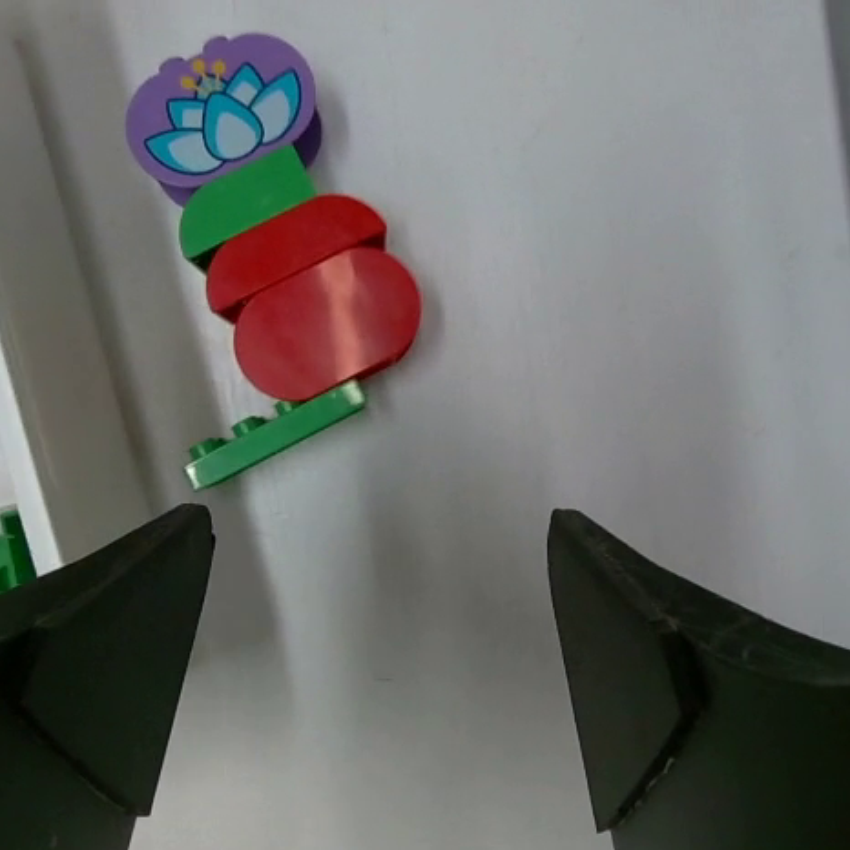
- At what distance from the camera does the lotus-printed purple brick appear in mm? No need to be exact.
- Around 230 millimetres.
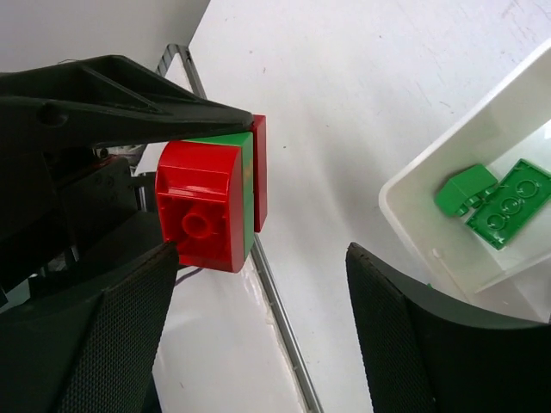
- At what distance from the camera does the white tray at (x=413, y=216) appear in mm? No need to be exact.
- Around 248 millimetres.
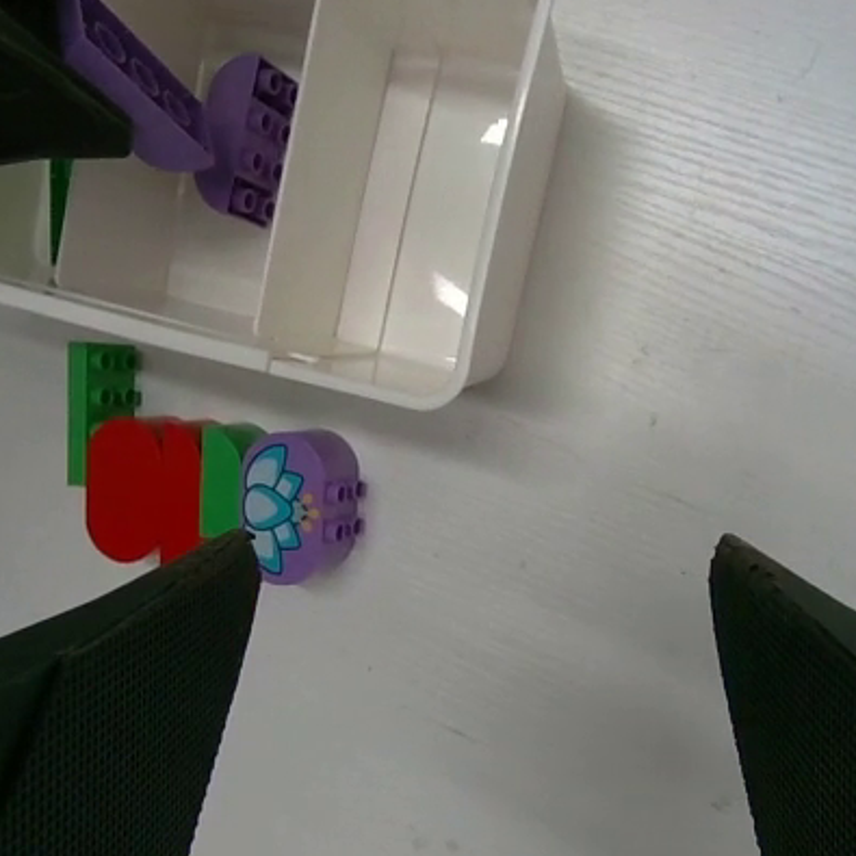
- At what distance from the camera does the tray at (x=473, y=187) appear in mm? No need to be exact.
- Around 348 millimetres.
